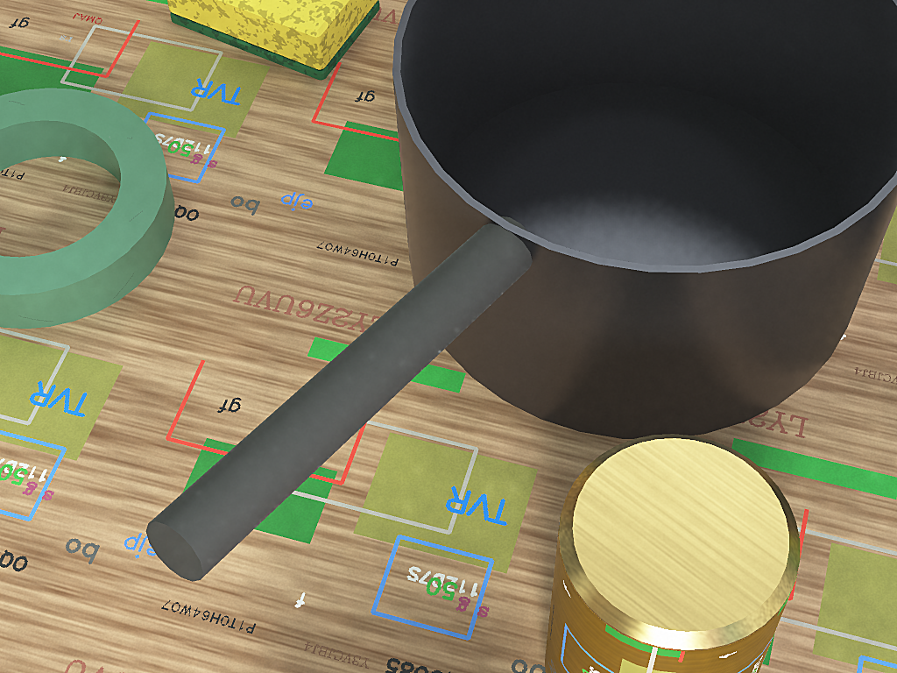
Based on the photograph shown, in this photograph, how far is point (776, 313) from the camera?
0.560 m

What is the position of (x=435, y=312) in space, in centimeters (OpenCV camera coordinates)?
(-0.4, -0.8, 50.8)

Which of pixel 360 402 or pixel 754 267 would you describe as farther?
pixel 754 267

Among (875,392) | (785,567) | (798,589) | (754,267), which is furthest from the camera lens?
(875,392)

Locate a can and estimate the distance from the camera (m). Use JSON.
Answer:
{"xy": [670, 562], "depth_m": 0.470}

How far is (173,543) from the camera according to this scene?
0.443 meters

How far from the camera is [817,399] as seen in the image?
24.87 inches

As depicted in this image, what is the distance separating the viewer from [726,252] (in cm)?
66.9

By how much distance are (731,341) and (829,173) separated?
0.155 metres

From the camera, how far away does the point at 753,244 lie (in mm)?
672

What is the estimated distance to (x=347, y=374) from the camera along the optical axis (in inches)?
19.06

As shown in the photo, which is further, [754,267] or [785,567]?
[754,267]

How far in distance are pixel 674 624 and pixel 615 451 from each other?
0.061 metres

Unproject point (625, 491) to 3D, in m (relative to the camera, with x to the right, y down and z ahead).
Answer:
(0.055, 0.048, 0.484)

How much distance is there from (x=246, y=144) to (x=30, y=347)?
5.46 inches

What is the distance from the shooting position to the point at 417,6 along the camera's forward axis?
0.604 meters

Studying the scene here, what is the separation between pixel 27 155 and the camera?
27.77 inches

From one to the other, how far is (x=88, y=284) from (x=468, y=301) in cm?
20.0
